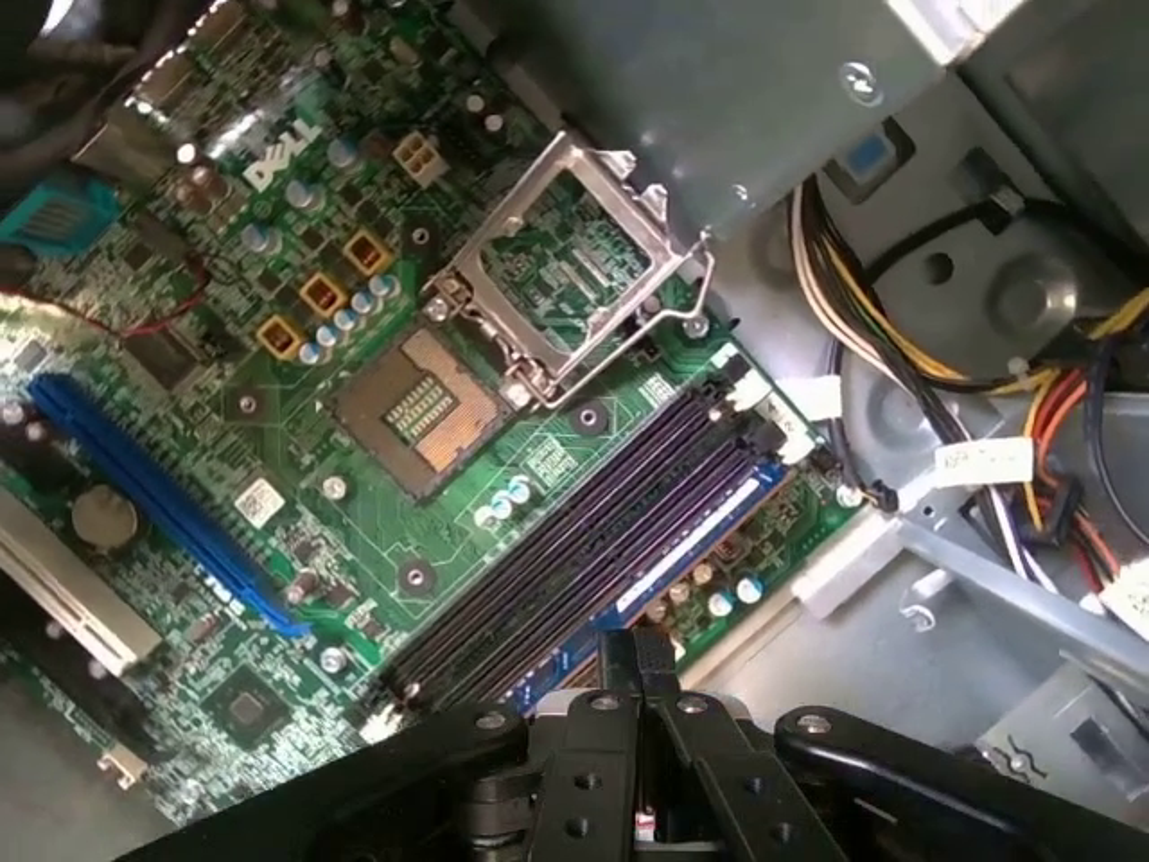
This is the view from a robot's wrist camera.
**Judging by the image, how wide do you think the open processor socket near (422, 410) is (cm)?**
Something like 4.1 centimetres.

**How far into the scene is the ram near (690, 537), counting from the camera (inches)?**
About 8.1 inches from the camera.

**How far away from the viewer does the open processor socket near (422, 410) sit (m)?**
Estimated at 0.220 metres.

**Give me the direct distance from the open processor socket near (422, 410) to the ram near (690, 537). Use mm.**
They're about 90 millimetres apart.

